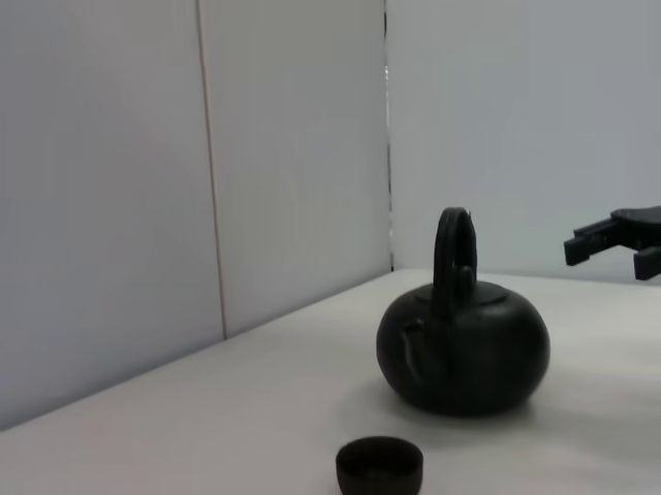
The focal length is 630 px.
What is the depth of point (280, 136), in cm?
76.3
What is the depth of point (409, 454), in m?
0.38
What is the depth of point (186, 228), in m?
0.65
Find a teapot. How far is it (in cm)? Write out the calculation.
Pixel: (465, 345)
Endpoints: (409, 290), (545, 368)
Span in the image = √((545 - 409)² + (368 - 290)²) = 157 px
Actual span ≈ 11.7 cm
Distance = focal length · actual span / span in the image = 630 · 11.7 / 157 = 46.9 cm
